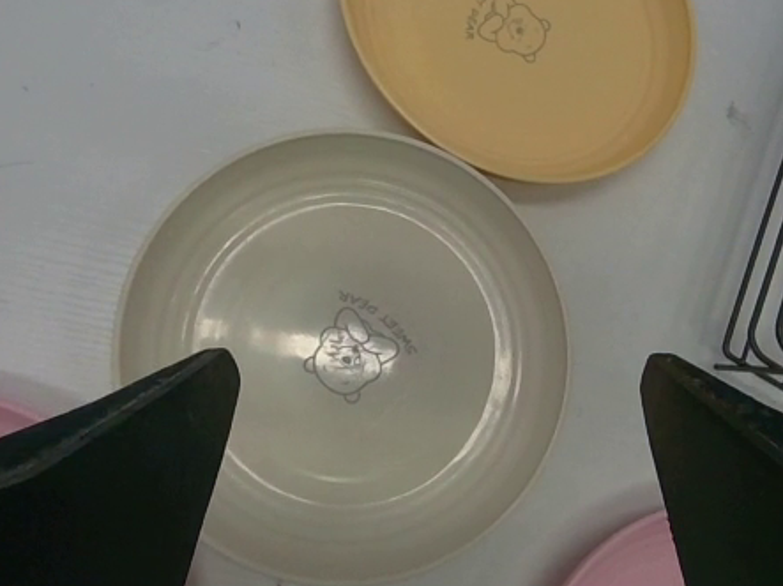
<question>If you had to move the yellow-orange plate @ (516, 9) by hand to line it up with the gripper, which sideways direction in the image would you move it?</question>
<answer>left</answer>
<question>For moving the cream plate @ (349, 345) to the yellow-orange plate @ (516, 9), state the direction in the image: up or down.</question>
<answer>up</answer>
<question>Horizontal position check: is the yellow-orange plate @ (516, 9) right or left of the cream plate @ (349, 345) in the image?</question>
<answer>right</answer>
